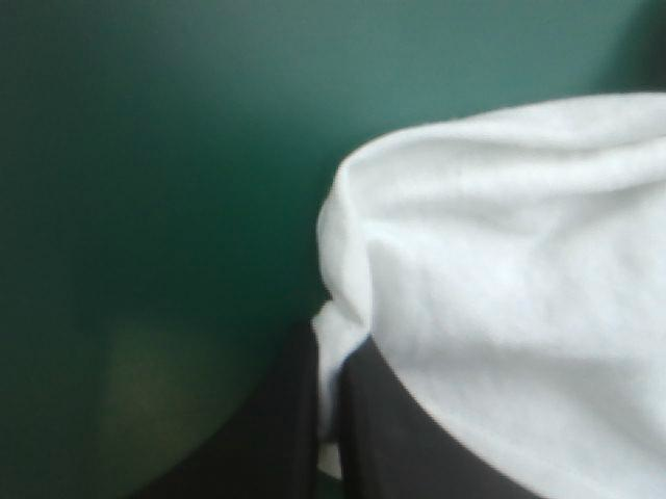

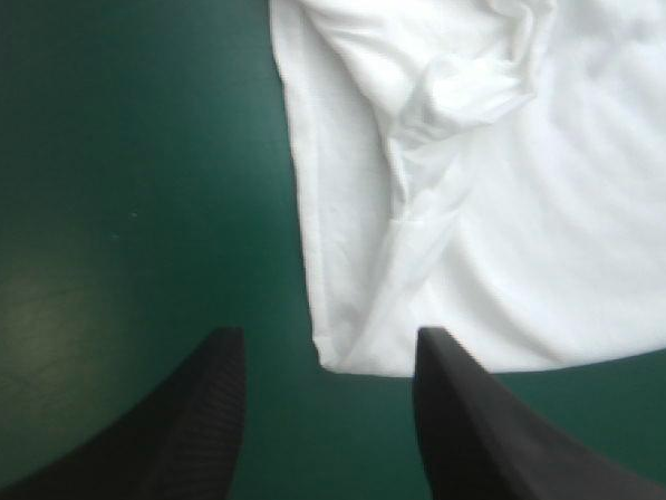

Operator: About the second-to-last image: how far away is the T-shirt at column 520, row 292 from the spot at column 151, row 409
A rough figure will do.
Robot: 9 cm
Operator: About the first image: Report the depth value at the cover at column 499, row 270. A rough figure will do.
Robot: 12 cm
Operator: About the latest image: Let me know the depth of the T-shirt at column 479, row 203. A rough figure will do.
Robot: 29 cm
